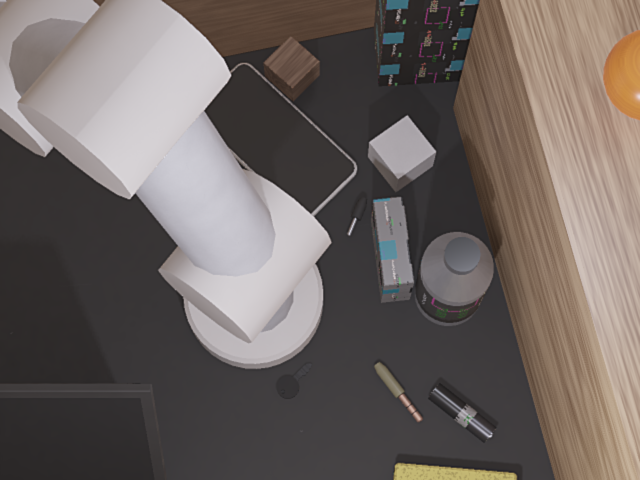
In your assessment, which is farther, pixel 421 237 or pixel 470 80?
pixel 421 237

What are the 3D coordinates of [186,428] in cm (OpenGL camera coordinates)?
(-12.2, -17.2, -135.2)

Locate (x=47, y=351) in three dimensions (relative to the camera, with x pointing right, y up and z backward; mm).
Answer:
(-252, -103, -1370)

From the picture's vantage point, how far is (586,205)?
106.6 cm

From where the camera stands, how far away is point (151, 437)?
1218 mm

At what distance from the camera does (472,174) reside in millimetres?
1405

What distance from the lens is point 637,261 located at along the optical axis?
3.464 ft

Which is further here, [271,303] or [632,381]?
[271,303]

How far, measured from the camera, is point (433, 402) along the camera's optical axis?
1346 millimetres

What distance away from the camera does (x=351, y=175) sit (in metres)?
1.403

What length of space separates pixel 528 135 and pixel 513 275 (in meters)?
0.226

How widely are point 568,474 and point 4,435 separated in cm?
47.7

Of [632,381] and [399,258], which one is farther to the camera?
[399,258]

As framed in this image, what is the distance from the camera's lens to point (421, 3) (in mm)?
1246

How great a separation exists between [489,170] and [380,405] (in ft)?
0.780

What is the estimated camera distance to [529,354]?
132.4 cm

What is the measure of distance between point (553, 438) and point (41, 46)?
572 mm
